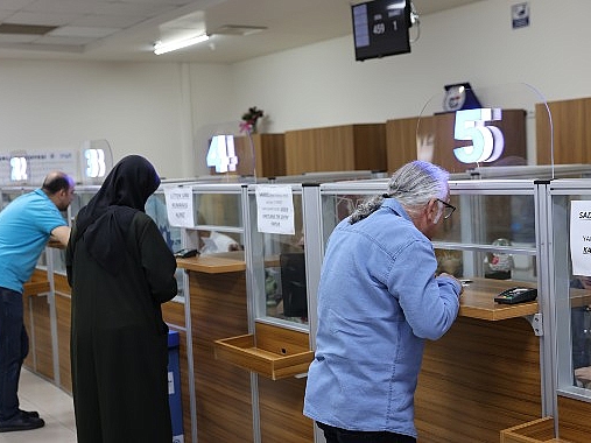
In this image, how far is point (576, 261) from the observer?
2118 millimetres

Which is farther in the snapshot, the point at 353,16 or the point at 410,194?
the point at 353,16

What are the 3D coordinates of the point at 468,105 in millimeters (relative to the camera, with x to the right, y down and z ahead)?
(1006, -677, 4779)

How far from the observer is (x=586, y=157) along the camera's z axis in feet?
16.3

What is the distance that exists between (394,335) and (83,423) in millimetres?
1700

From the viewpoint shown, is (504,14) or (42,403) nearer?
(42,403)

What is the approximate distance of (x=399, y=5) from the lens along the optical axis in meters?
5.37

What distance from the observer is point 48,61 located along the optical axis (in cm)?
879

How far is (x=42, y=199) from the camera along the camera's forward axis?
419 centimetres

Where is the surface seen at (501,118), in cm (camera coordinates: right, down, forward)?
(77, -38, 306)

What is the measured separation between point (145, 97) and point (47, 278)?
4.41 meters

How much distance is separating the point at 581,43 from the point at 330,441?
15.2 ft

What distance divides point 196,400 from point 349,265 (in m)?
2.00

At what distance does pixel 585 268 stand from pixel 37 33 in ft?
21.6

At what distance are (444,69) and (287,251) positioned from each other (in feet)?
13.6

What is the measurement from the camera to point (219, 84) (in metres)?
9.93

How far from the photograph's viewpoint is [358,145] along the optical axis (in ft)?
23.0

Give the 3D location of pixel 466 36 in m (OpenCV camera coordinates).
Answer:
(1.42, -1.54, 6.81)

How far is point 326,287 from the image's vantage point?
2163 mm

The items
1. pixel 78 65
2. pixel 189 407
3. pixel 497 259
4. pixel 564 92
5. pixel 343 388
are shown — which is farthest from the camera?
pixel 78 65

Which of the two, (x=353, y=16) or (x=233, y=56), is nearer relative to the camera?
(x=353, y=16)

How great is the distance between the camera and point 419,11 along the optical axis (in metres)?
7.03

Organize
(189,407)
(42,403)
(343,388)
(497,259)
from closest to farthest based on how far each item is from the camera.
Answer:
(343,388), (497,259), (189,407), (42,403)
